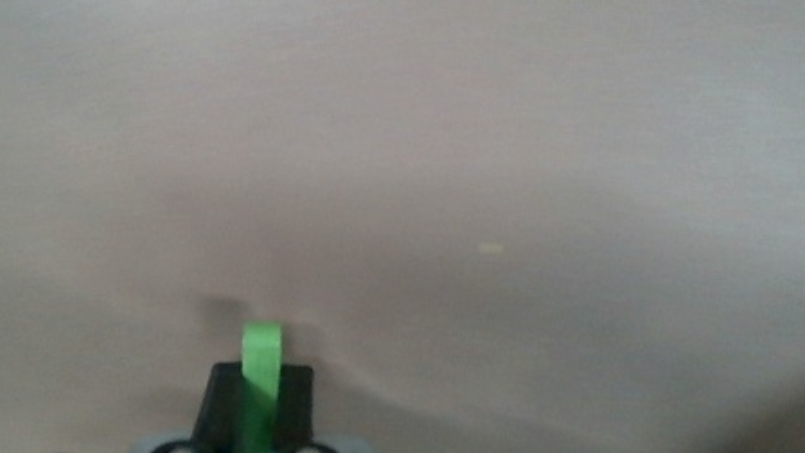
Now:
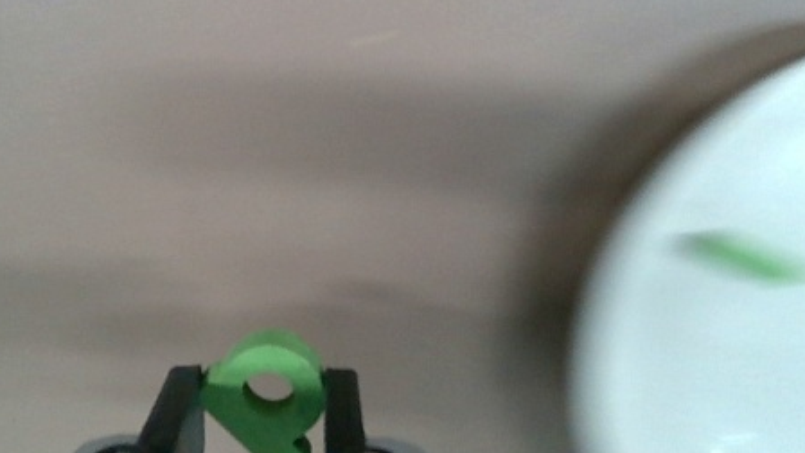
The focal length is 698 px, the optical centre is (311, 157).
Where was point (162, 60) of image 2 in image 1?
[214, 217]
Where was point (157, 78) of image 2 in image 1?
[203, 236]
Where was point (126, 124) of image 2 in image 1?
[154, 281]
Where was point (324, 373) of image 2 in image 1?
on the gripper
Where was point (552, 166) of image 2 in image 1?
[659, 451]
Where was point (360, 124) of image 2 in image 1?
[431, 346]
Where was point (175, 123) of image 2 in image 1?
[211, 292]
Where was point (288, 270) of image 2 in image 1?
out of view
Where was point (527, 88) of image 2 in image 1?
[646, 349]
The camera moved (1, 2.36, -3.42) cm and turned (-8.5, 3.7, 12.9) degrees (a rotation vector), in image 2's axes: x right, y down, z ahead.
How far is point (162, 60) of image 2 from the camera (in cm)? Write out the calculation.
Same point in image 1: (214, 217)
Lens distortion: small
Corrected for the turn = (214, 217) rotated by (8.5, -3.7, -12.9) degrees = (173, 140)
Disparity in y = 140 − 60 = 80 px
Pixels from centre = 140 − 157 = -17 px
Depth = (focal length × move down − pixels from centre × move ahead) ÷ disparity = (698 × 2.36 − (-17) × (-3.42)) ÷ 80 = (1647.28 − 58.14) ÷ 80 = 1589.14 ÷ 80 = 19.9 cm
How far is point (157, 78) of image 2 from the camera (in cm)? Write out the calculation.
Same point in image 1: (203, 236)
Lens distortion: small
Corrected for the turn = (203, 236) rotated by (8.5, -3.7, -12.9) degrees = (167, 160)
Disparity in y = 160 − 78 = 82 px
Pixels from centre = 160 − 157 = 3 px
Depth = (focal length × move down − pixels from centre × move ahead) ÷ disparity = (698 × 2.36 − 3 × (-3.42)) ÷ 82 = (1647.28 − (-10.26)) ÷ 82 = 1657.54 ÷ 82 = 20.2 cm
